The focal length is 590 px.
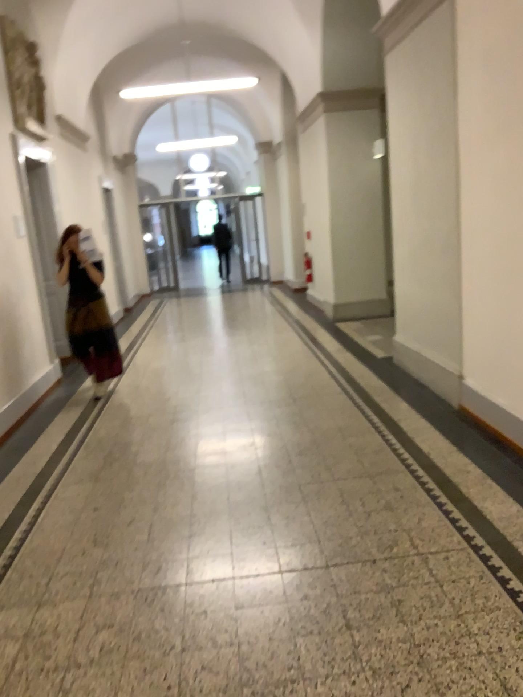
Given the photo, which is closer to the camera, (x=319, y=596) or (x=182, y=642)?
(x=182, y=642)

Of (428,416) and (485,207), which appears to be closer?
(485,207)

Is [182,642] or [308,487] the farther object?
[308,487]

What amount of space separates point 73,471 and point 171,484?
30.4 inches

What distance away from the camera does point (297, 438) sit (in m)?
4.03

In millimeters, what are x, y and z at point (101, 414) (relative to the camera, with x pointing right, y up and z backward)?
(-1375, -573, -4992)

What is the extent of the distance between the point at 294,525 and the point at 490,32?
118 inches

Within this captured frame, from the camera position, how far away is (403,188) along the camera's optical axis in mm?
4898

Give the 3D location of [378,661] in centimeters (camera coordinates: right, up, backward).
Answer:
(39, -105, -195)

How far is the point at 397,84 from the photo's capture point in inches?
182

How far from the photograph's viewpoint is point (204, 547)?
9.00 feet

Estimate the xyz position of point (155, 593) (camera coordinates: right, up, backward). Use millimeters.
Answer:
(-442, -1019, -2422)

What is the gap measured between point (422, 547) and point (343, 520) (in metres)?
0.43

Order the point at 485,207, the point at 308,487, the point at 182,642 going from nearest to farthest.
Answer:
1. the point at 182,642
2. the point at 308,487
3. the point at 485,207

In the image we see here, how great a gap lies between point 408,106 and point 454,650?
3.88m

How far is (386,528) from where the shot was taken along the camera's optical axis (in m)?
2.77

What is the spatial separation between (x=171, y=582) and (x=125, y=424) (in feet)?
7.57

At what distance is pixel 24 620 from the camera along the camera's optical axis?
2334 mm

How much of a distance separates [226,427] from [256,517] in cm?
143

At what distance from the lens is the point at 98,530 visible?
299 centimetres

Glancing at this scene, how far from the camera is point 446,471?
10.9 feet

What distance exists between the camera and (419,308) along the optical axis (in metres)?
4.86

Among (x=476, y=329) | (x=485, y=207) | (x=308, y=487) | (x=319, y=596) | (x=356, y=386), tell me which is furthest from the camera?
(x=356, y=386)
